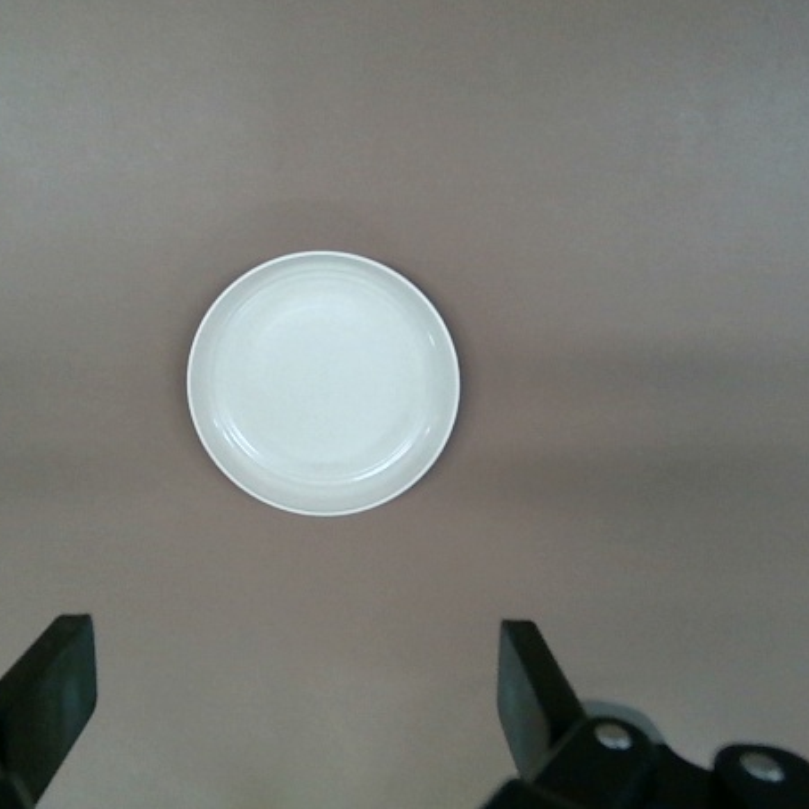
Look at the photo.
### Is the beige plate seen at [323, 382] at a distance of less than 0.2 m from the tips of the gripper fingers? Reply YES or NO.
NO

